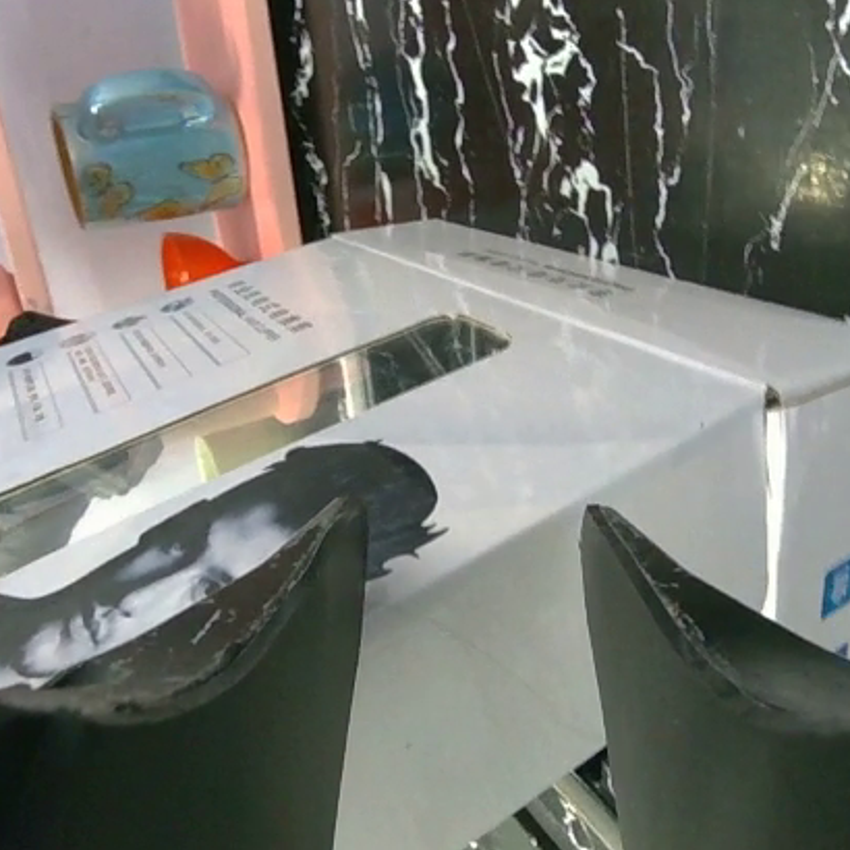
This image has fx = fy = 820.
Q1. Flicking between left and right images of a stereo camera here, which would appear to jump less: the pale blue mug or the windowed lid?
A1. the pale blue mug

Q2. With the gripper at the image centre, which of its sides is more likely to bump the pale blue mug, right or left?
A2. left

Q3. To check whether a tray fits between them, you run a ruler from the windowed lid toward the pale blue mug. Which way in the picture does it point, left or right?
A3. left

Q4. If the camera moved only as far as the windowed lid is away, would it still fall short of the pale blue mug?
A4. yes

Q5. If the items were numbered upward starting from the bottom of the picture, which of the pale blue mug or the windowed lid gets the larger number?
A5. the pale blue mug

